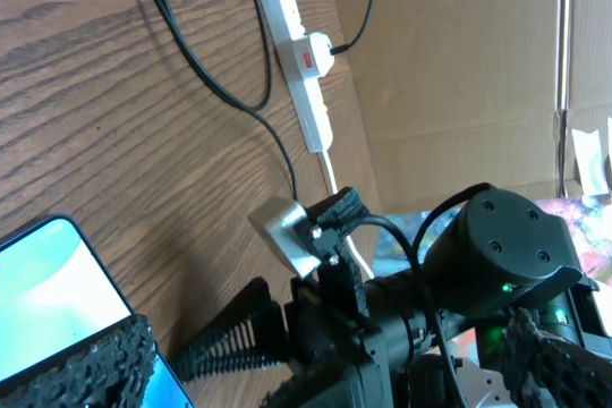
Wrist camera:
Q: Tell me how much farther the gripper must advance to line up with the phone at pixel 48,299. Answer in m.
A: 0.058 metres
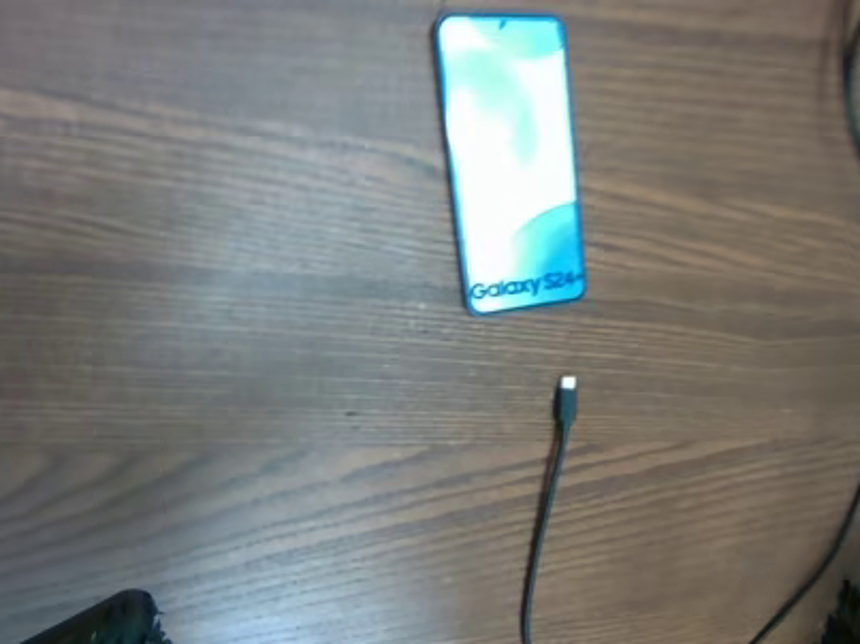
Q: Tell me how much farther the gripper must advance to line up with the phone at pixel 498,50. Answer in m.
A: 0.336 metres
